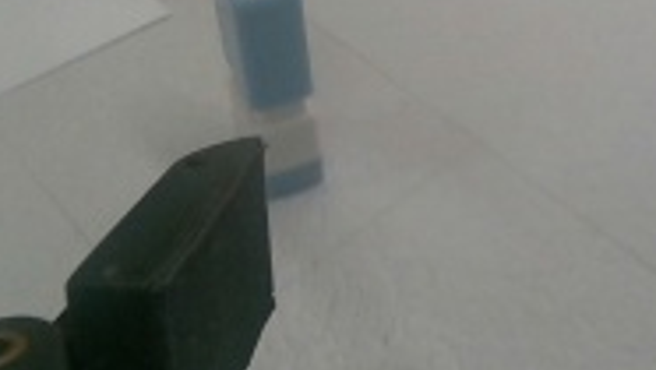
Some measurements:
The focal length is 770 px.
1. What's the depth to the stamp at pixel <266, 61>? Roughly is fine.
Looking through the camera, the stamp at pixel <266, 61> is about 16 cm away.
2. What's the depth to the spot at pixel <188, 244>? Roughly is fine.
Looking through the camera, the spot at pixel <188, 244> is about 8 cm away.
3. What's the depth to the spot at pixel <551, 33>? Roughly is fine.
Looking through the camera, the spot at pixel <551, 33> is about 23 cm away.
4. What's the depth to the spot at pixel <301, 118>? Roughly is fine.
Looking through the camera, the spot at pixel <301, 118> is about 18 cm away.
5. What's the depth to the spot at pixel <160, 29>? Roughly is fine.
Looking through the camera, the spot at pixel <160, 29> is about 24 cm away.
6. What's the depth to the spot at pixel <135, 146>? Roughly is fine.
Looking through the camera, the spot at pixel <135, 146> is about 21 cm away.
